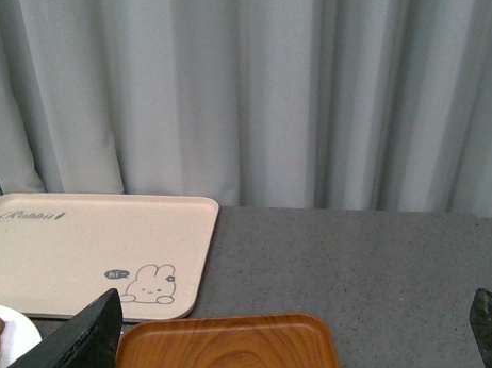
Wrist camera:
The plate at pixel x=21, y=336 lies ahead of the gripper tips, along the gripper axis, by 21.6 cm.
For the fingers to point right at the plate at pixel x=21, y=336, the wrist-cam view says move down.
The left/right gap between the gripper fingers and the plate at pixel x=21, y=336 measures 23.6 cm left.
